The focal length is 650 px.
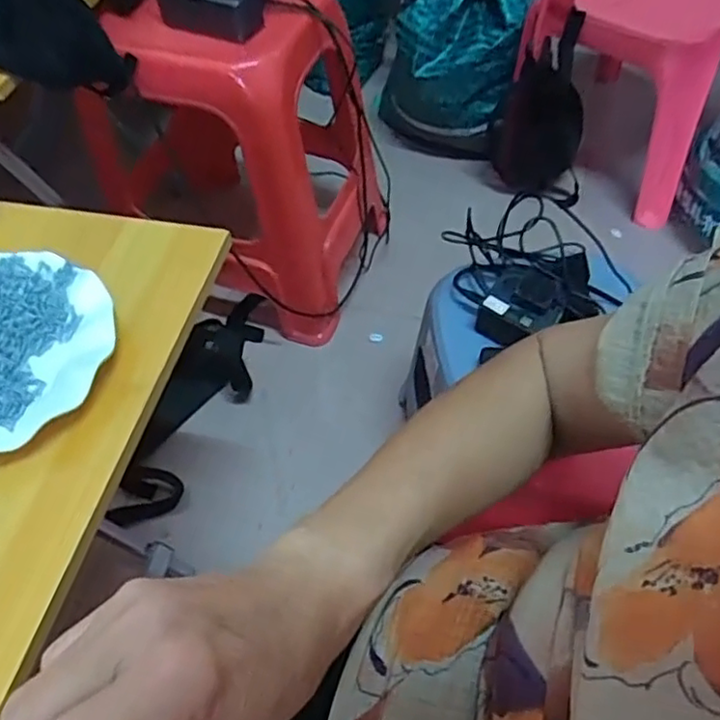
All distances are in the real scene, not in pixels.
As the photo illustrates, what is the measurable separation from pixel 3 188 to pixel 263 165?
1.563ft

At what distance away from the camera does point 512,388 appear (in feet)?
1.171

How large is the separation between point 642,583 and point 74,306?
435 mm

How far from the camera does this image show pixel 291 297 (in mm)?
1032

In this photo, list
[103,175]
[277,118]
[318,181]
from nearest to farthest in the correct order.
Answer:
[277,118] < [103,175] < [318,181]

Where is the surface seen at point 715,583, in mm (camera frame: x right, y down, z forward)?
(120, 76, 217)

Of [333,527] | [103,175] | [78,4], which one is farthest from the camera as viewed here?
[103,175]

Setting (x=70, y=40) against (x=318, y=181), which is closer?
(x=70, y=40)

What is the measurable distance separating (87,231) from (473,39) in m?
0.796

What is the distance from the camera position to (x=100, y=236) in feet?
1.800

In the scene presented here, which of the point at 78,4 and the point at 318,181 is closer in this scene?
the point at 78,4

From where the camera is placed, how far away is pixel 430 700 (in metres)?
0.333

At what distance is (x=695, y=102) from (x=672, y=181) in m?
0.131

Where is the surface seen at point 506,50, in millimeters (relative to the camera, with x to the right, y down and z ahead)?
(239, -505, 1089)

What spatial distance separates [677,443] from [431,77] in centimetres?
103.7

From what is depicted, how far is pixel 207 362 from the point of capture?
996 millimetres

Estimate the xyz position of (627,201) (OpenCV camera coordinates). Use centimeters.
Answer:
(50.3, -29.7, 123.8)

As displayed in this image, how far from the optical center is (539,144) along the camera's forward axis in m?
1.305

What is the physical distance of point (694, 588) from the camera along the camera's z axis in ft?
0.726

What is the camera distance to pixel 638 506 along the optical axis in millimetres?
263

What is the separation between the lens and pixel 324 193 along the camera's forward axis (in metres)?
1.327

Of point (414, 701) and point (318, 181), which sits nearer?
point (414, 701)

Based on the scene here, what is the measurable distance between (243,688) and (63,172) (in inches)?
40.57
